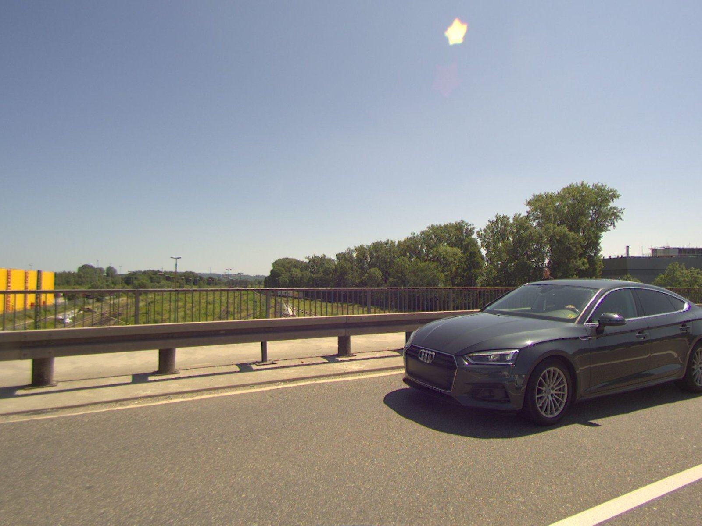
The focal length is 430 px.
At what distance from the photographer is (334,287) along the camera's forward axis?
392 inches

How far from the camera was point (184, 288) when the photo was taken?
8423 millimetres

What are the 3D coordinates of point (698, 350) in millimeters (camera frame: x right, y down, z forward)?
(4539, 1097, 5526)

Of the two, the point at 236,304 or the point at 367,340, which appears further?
the point at 236,304

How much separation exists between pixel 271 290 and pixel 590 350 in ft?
20.9

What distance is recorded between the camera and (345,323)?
266 inches

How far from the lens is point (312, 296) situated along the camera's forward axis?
31.9 ft

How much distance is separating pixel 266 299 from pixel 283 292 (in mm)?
405

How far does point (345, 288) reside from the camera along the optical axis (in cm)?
1024

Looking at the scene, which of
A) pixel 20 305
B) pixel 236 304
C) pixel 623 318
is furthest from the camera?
pixel 236 304

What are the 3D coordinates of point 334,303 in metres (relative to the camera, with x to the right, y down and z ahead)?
(-0.39, 0.91, 10.17)

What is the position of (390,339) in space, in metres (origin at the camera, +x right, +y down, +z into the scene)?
(0.76, 1.42, 8.30)

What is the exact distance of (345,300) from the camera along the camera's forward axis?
1021 centimetres

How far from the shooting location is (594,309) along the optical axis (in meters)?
4.91

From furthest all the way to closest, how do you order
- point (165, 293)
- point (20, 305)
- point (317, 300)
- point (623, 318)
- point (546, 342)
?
point (317, 300) → point (165, 293) → point (20, 305) → point (623, 318) → point (546, 342)

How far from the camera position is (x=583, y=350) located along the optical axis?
465 centimetres

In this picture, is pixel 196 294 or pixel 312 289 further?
pixel 312 289

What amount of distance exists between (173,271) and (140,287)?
140 feet

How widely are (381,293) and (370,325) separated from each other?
3.58 m

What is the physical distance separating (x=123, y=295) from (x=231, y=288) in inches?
77.5

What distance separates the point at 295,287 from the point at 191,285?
2.16 meters

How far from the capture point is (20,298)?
7.23 m

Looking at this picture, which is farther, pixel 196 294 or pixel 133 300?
pixel 196 294
